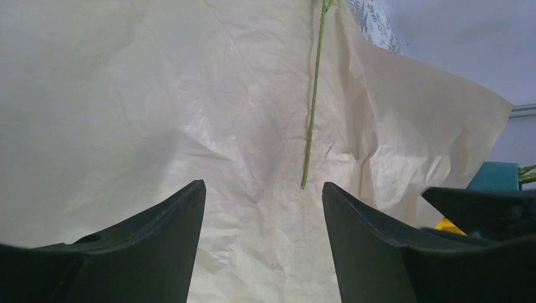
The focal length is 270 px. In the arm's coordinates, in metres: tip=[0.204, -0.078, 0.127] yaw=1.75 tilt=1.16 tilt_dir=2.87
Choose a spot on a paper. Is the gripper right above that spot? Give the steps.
Paper: pixel (155, 89)
Where the gripper would land: (169, 185)
Error right in the image ≈ -0.016 m
Error up in the image ≈ 0.081 m
Image right, in the arm's axes = (cos(yaw), sin(yaw)) = (cos(1.75), sin(1.75)) = (-0.178, 0.984)
Image up, in the arm's axes = (-sin(yaw), cos(yaw)) = (-0.984, -0.178)
Move = error right × image right + error up × image up = -0.016 × (-0.178, 0.984) + 0.081 × (-0.984, -0.178) = (-0.077, -0.030) m
New position = tip + move = (0.204, -0.078) + (-0.077, -0.030) = (0.127, -0.108) m
Distance to move = √((-0.077)² + (-0.030)²) = 0.083 m
Lined up (within 0.02 m)? 0.083 ≥ 0.02, so no
